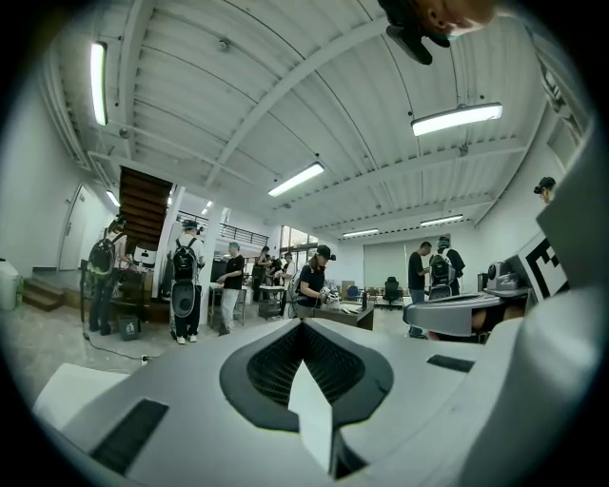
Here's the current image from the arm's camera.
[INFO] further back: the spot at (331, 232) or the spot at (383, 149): The spot at (331, 232).
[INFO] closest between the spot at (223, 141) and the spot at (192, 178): The spot at (223, 141).
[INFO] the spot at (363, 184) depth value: 2.3 metres.
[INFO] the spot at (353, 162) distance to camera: 2.1 metres.
